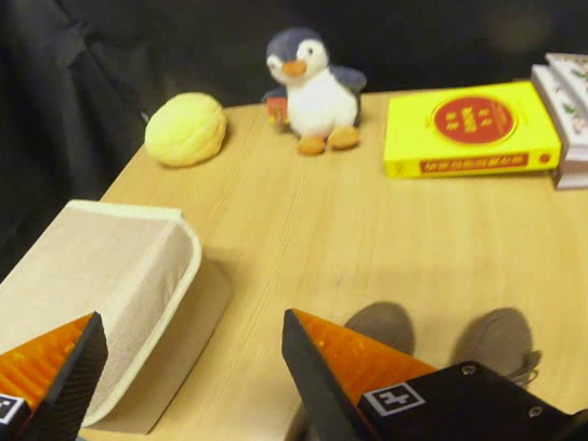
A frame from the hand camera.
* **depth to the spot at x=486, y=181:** 0.476 m
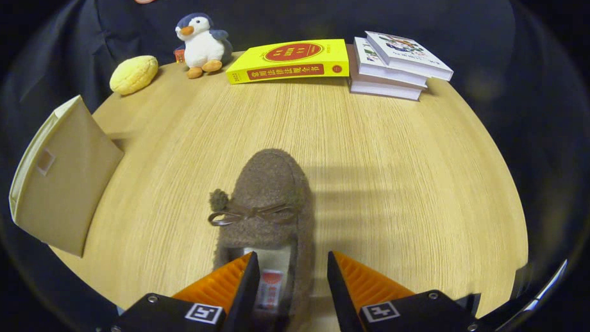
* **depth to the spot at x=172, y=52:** 0.680 m
